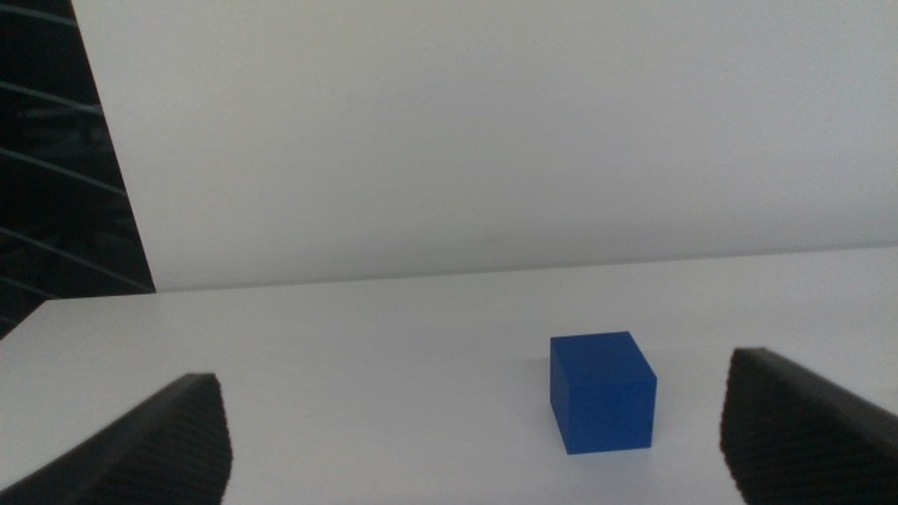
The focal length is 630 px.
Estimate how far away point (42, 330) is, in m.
0.547
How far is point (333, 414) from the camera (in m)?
0.422
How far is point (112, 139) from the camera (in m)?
0.575
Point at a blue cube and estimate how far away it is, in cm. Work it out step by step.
Pixel: (604, 393)
Opposite edges: (599, 334), (608, 450)
Size in the image = sqrt((608 - 599)^2 + (450 - 334)^2) = 116 px
True size ≈ 6.8 cm
Distance from the camera = focal length * true size / size in the image = 630 * 6.8 / 116 = 36.9 cm
